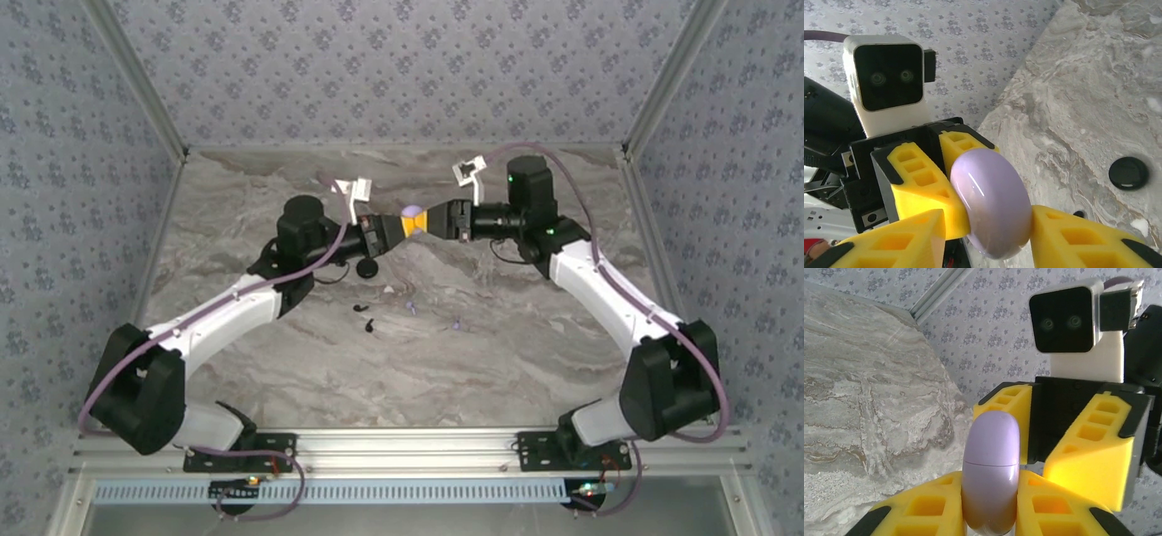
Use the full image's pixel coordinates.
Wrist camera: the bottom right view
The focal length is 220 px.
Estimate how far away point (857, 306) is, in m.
0.512
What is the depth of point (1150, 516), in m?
0.618
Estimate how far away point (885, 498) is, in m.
0.330
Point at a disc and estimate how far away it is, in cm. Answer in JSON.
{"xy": [991, 474], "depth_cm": 6.6}
